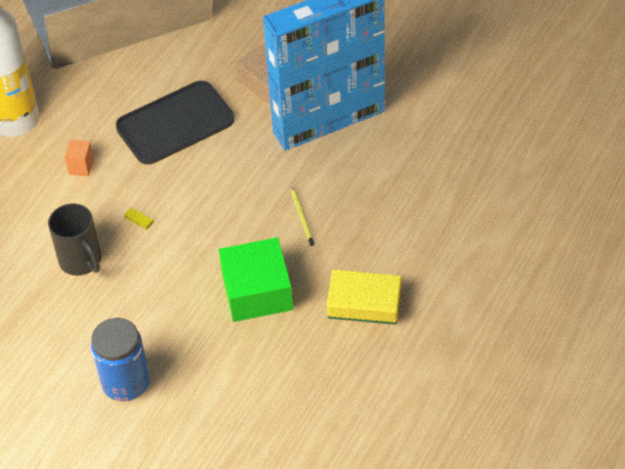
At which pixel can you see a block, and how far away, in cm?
(79,157), 273.7 cm

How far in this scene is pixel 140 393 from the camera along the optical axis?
97.54 inches

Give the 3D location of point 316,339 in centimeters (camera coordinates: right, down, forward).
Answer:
(0.7, 16.9, 254.3)

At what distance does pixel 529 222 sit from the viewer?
2.673 meters

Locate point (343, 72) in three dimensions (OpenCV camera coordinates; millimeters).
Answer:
(53, -277, 2706)

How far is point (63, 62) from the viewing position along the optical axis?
292.1 cm

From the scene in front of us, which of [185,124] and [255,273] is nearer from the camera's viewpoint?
[255,273]

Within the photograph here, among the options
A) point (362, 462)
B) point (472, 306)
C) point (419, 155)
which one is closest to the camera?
point (362, 462)

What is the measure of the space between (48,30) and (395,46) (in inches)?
25.17

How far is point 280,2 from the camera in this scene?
3.021 m

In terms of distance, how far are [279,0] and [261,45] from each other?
176 millimetres

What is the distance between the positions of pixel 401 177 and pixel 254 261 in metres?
0.341

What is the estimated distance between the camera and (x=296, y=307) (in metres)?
2.583

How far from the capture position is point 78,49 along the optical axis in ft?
9.512

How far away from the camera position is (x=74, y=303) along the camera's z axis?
2.604 m

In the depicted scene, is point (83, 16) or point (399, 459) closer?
point (399, 459)

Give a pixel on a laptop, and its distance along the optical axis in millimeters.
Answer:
(107,24), 2860 millimeters

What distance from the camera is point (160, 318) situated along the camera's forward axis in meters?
2.580

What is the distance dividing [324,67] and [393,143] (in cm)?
20.8
